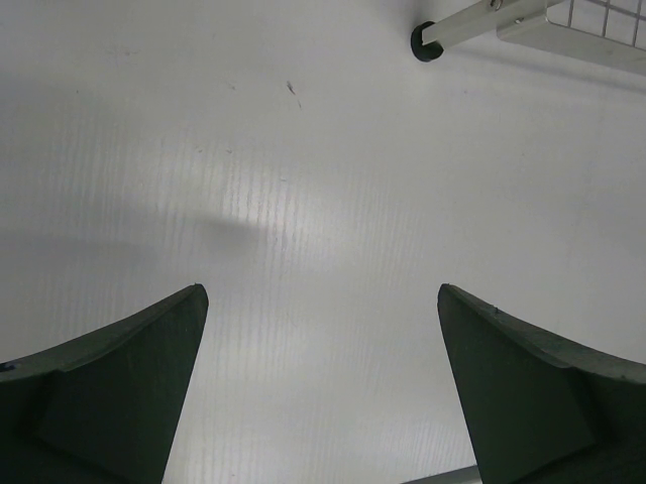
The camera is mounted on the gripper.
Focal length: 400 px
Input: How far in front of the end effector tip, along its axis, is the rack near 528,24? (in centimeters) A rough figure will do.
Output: Around 14 cm
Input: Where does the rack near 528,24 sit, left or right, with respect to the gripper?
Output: Right
